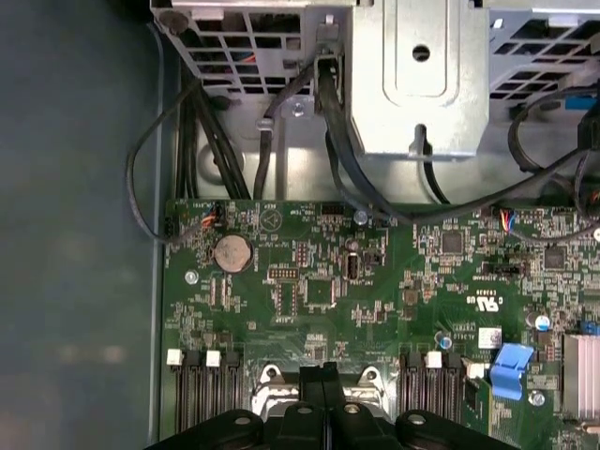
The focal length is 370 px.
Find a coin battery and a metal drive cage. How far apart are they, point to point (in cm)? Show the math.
Coin battery: pixel (232, 250), depth ≈ 20.4 cm
Metal drive cage: pixel (422, 84), depth ≈ 12.8 cm
Offset in the image plane ≈ 10.0 cm
Depth offset = 20.4 - 12.8 = 7.6 cm
Straight-line distance = √(offset in the image plane² + depth offset²) = √(10.0² + 7.6²) = 12.6 cm
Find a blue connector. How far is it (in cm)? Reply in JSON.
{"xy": [511, 367], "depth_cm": 20.3}
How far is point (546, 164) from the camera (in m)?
0.222
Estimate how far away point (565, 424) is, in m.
0.205
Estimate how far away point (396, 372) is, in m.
0.206
